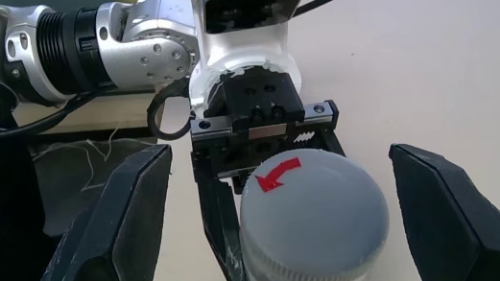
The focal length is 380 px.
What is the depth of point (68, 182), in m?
1.18
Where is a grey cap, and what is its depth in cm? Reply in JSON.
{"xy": [316, 220], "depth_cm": 12.1}
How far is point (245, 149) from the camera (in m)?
0.19
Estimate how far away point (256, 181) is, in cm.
13.2
